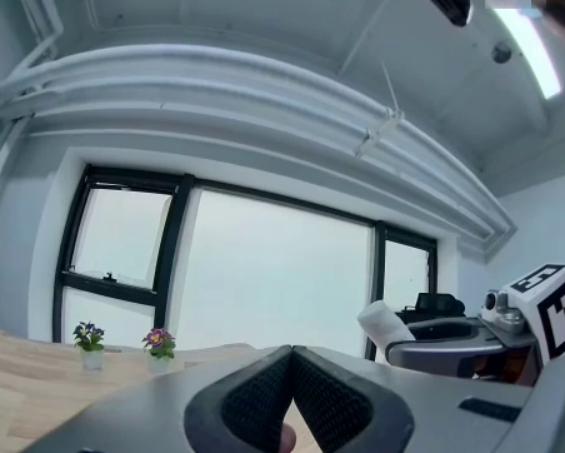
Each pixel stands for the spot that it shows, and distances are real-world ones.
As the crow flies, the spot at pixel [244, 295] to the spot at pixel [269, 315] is 23.4 cm.
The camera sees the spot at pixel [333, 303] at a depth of 139.2 cm.
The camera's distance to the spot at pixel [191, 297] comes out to 115.5 cm.
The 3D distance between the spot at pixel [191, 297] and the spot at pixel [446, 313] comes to 191.1 cm.
